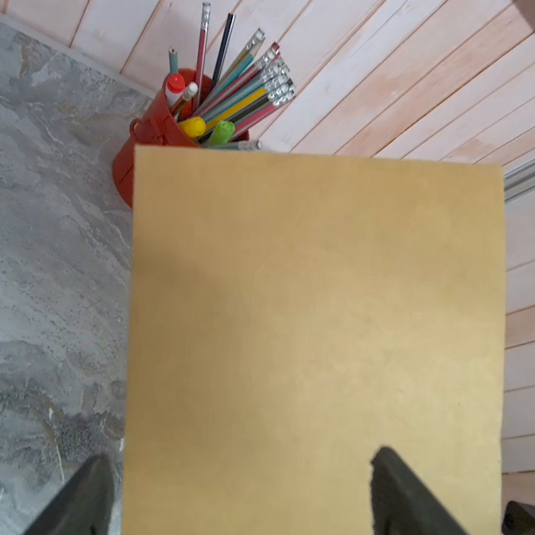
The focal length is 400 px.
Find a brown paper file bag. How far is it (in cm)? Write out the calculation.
Pixel: (317, 271)
Edges: (128, 368), (502, 377)
Apparent span = sqrt((502 - 128)**2 + (377 - 368)**2) = 374 px
Physical span ~ 16.4 cm
Depth = focal length * physical span / apparent span = 400 * 16.4 / 374 = 17.5 cm
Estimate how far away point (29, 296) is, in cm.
32.1
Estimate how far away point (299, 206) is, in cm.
17.8
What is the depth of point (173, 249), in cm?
17.3
